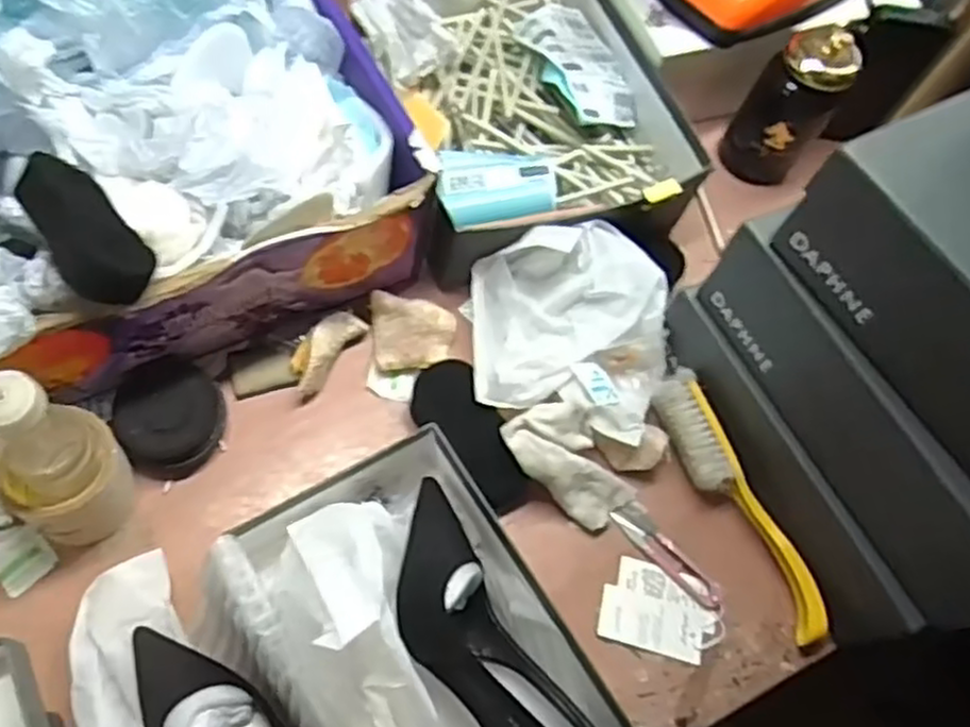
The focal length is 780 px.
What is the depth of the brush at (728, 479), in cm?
63.7
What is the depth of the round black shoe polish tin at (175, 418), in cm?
65.2
